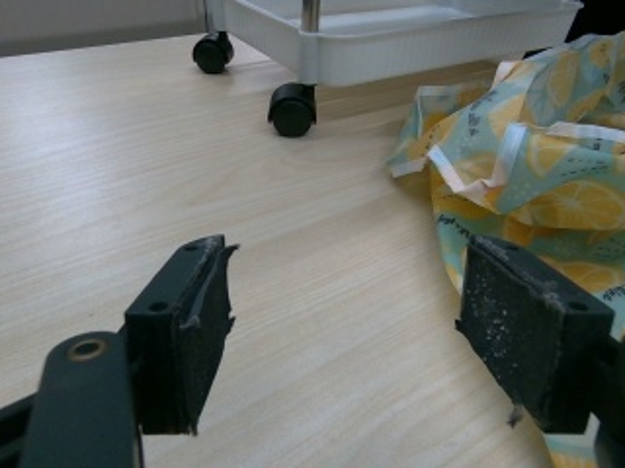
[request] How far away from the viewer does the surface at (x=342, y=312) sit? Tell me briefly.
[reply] Maybe 19.8 cm.
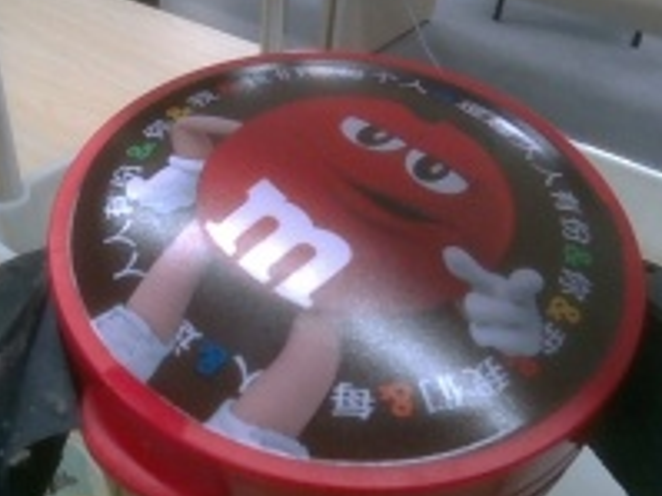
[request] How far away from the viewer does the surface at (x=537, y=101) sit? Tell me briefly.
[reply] Maybe 184.0 cm.
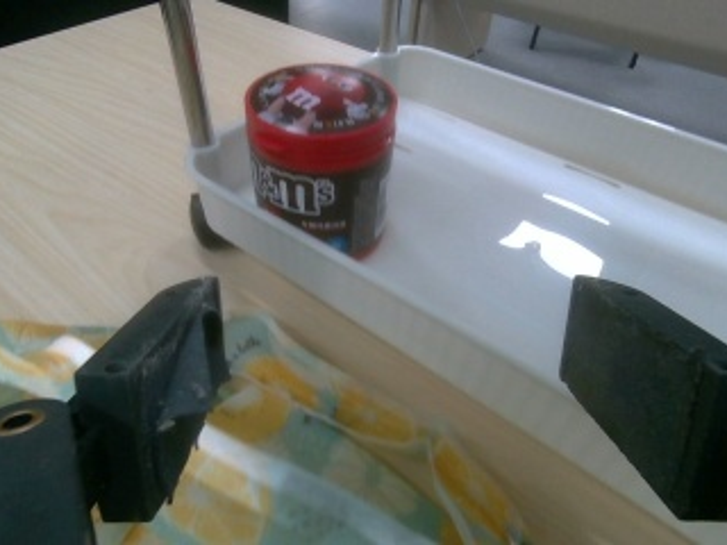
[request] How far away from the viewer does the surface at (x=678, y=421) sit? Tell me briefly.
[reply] Maybe 7.2 cm.
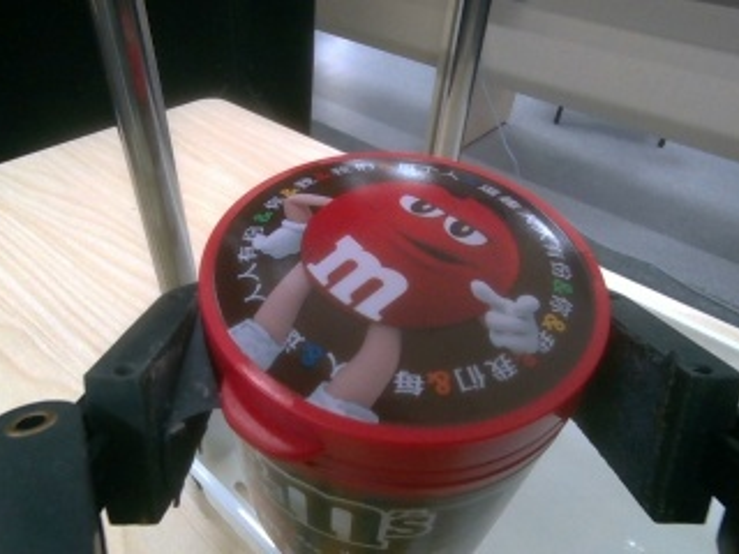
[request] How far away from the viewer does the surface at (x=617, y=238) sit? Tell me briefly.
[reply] Maybe 150.1 cm.
